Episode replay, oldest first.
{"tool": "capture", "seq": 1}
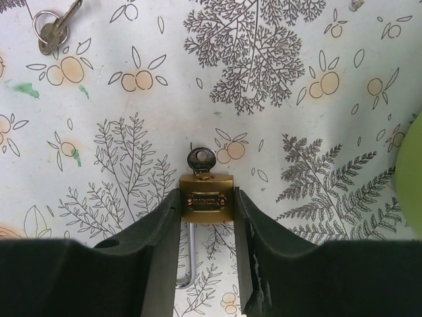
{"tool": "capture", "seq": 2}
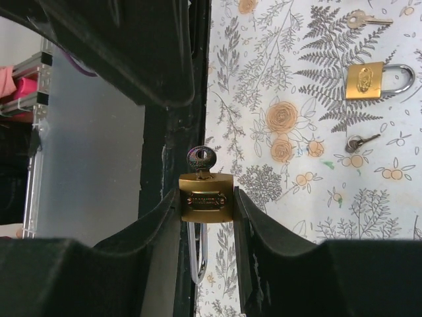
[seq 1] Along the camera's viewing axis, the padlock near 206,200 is 14.4 cm out.
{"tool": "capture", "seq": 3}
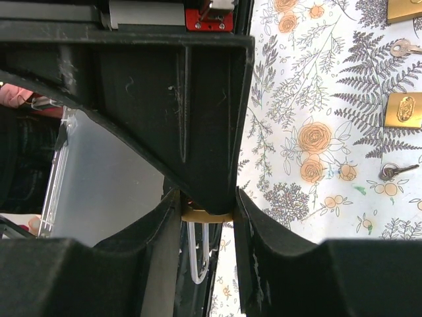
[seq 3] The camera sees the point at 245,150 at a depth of 37.2 cm.
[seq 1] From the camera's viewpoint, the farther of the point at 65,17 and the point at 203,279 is the point at 203,279.
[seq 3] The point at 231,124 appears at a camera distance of 11.5 cm.
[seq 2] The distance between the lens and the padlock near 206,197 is 13.9 cm.
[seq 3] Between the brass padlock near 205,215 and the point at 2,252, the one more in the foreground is the point at 2,252.
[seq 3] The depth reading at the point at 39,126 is 89.6 cm.
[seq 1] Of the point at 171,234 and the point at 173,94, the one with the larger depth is the point at 173,94.
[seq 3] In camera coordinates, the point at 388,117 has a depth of 26.8 cm.
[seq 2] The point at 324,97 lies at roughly 29.2 cm from the camera.
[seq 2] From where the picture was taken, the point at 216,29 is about 38.6 cm away.
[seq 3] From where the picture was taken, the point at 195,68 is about 10.3 cm away.
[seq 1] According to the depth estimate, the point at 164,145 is 14.3 cm from the camera.
